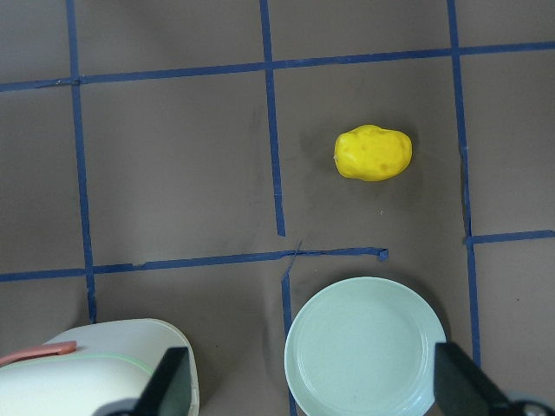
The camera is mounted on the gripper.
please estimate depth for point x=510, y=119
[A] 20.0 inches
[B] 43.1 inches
A
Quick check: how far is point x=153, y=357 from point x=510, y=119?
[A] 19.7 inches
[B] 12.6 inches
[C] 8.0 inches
A
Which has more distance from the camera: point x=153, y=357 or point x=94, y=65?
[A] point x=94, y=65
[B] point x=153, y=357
A
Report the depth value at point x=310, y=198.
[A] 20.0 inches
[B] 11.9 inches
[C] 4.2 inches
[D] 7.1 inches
A
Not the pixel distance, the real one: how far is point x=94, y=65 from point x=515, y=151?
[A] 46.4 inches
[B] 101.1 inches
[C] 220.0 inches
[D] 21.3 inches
D
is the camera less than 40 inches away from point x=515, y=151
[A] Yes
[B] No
A
